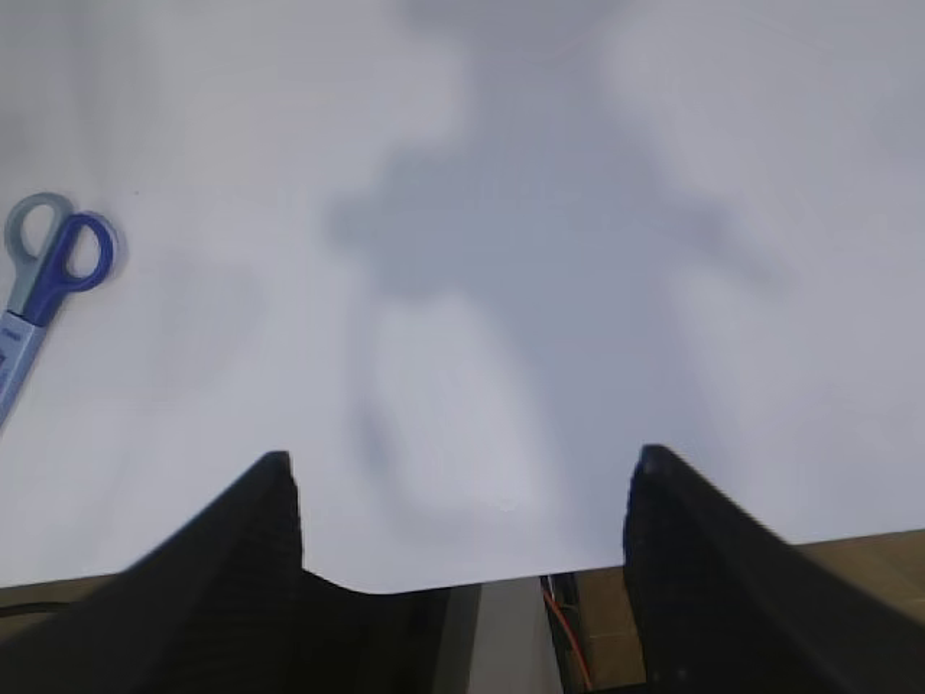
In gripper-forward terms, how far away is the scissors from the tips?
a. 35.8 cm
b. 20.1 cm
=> b
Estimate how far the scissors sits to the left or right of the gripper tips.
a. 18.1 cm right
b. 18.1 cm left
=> b
